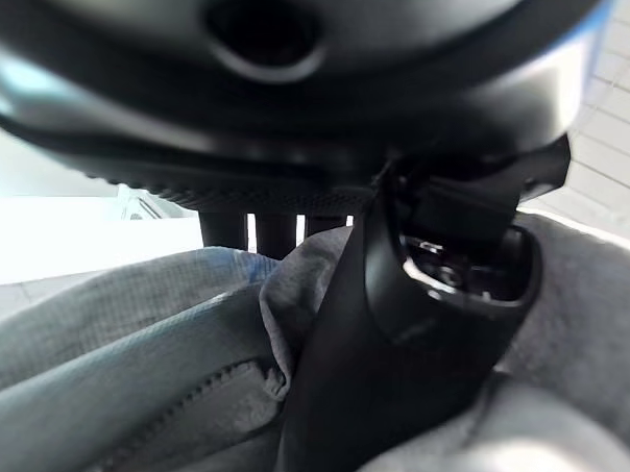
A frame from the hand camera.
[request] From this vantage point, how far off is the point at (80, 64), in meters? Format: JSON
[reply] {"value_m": 0.050}
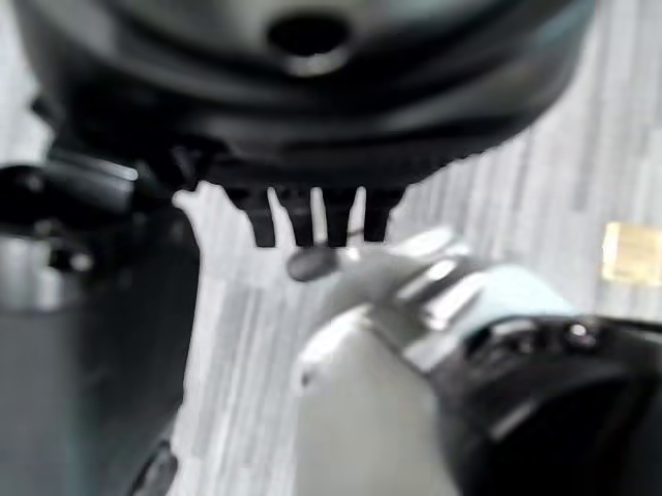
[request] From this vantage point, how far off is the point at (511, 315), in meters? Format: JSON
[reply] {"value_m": 0.115}
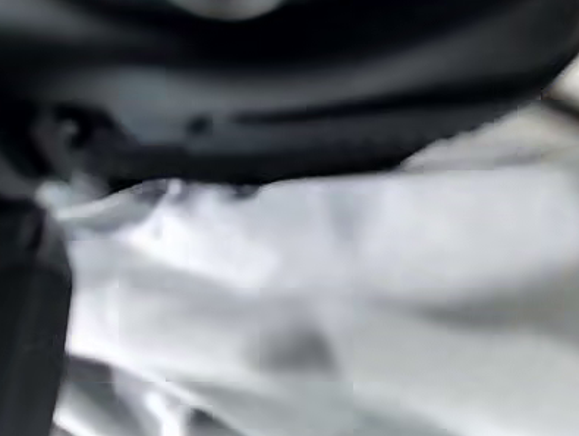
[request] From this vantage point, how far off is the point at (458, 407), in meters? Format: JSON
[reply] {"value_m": 0.065}
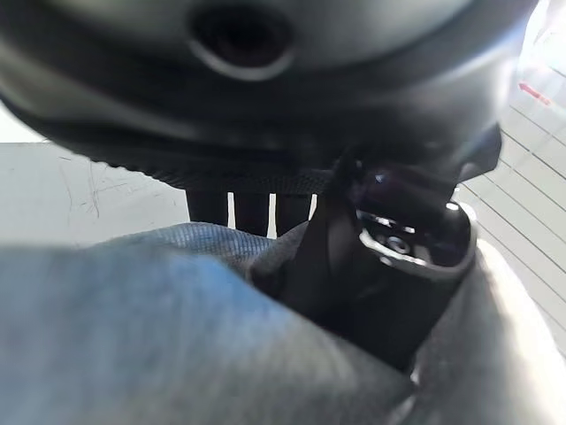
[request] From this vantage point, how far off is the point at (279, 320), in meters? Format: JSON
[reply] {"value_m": 0.071}
